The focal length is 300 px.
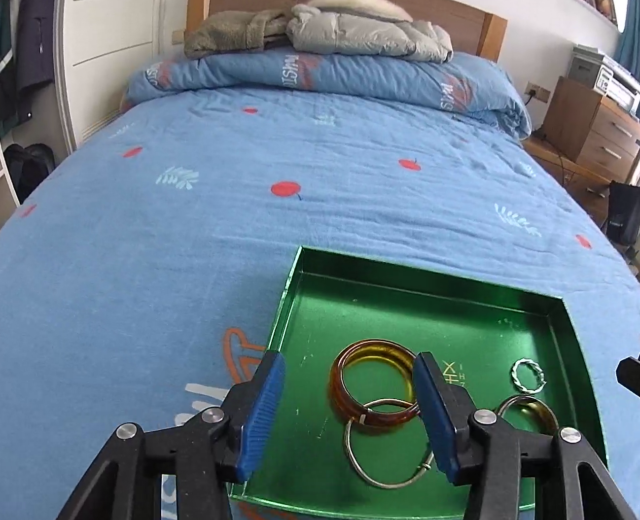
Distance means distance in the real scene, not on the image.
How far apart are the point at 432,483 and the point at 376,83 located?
1.044 metres

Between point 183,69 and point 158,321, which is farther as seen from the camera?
point 183,69

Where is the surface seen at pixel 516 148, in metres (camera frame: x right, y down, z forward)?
(0.653, -0.392, 0.822)

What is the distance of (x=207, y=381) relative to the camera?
21.3cm

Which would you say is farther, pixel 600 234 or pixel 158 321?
pixel 600 234

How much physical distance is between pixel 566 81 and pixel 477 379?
1847mm

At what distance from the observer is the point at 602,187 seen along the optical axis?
1.103 metres

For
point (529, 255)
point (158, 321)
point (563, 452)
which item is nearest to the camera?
point (563, 452)

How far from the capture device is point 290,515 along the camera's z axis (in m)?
0.145

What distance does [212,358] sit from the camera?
0.749ft

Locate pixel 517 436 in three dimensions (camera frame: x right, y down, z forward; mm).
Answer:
(48, 44, 54)

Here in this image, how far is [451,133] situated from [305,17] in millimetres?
625

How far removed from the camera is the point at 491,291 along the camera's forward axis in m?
0.275

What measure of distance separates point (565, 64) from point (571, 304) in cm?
174.8

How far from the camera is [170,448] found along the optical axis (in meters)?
0.059

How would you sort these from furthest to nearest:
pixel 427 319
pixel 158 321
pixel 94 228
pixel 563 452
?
pixel 94 228
pixel 427 319
pixel 158 321
pixel 563 452

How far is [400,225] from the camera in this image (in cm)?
38.2

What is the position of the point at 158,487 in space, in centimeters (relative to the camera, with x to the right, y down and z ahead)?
(-4.4, 5.7, 5.3)

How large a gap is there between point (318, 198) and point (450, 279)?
0.211 meters

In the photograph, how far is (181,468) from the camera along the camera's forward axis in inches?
1.94

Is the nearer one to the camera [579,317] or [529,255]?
[579,317]

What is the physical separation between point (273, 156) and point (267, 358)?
45.4 cm

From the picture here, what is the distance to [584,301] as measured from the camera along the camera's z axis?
12.18 inches
